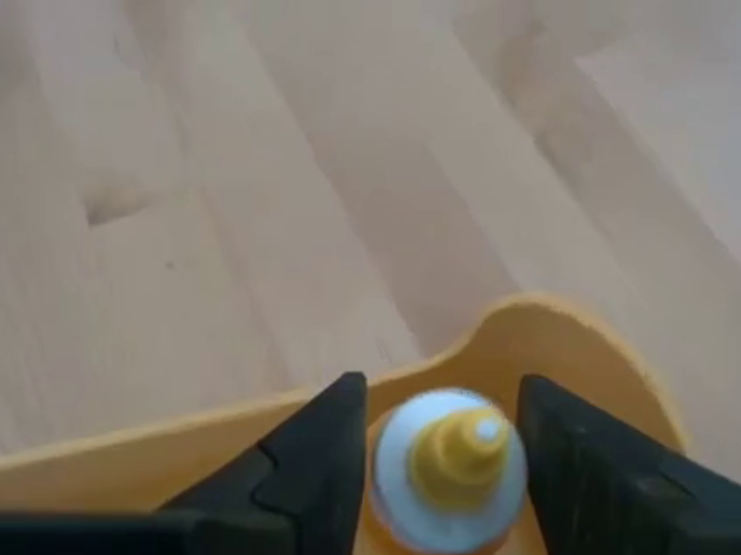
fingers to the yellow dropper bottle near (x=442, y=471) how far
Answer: 20 millimetres
